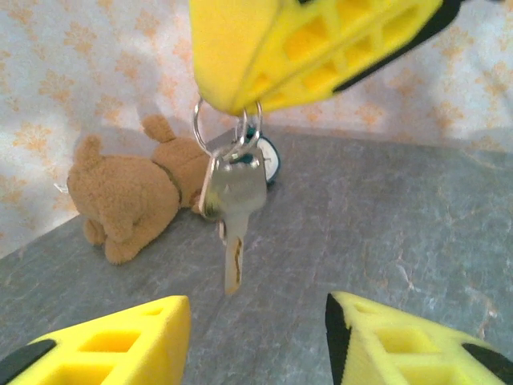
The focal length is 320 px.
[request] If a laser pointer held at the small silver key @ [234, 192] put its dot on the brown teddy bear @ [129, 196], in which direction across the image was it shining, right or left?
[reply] left
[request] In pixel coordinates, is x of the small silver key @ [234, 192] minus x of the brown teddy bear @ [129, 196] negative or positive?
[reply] positive
